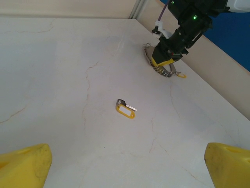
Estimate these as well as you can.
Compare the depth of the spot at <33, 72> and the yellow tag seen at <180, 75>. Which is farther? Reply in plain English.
The yellow tag seen at <180, 75> is more distant.
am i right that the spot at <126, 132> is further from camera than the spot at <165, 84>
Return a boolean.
false
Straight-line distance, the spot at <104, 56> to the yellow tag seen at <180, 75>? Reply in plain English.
Roughly 308 millimetres in a straight line.
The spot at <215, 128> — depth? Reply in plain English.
Looks like 470 millimetres.
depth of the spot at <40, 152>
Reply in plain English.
Roughly 85 millimetres.
